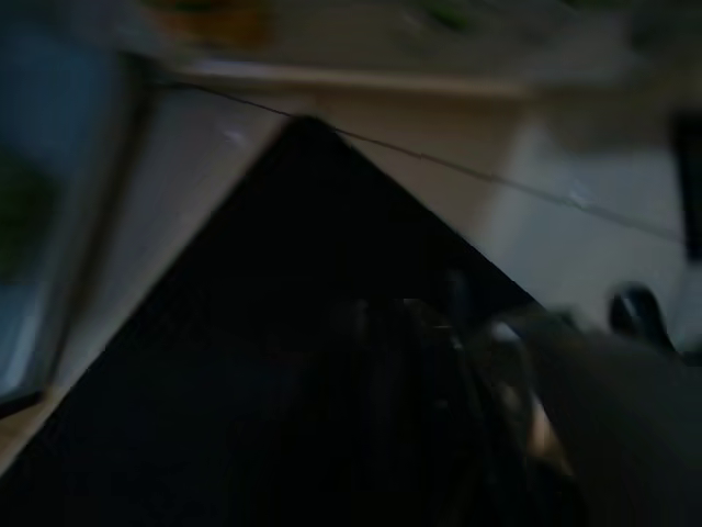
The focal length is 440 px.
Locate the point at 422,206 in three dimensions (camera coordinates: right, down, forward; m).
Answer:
(0.102, -0.080, 0.622)

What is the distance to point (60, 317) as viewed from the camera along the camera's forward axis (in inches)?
23.20

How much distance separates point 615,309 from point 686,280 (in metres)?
0.12

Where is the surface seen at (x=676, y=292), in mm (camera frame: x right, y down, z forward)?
(471, 42, 631)

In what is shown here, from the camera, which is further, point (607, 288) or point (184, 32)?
point (607, 288)

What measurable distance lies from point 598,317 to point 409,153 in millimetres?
360

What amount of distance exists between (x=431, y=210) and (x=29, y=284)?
525 mm

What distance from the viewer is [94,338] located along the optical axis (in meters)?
0.61

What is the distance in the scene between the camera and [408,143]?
0.62 meters

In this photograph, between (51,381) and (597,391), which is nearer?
(597,391)

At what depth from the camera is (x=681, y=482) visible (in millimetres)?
147

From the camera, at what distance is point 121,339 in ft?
1.97

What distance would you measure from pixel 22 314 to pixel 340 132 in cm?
46.9

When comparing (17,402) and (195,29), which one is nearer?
(195,29)

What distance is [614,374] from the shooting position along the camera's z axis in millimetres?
195

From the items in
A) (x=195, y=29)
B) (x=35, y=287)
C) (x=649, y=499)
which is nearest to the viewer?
(x=649, y=499)

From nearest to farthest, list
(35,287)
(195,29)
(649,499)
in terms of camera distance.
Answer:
1. (649,499)
2. (195,29)
3. (35,287)

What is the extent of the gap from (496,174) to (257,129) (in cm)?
34.5

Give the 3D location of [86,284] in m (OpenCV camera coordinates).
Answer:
(-0.370, 0.029, 0.611)

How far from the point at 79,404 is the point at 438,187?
22.53 inches

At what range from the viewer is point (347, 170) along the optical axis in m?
0.62

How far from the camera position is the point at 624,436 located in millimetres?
166

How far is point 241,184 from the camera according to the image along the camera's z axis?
61.7 centimetres
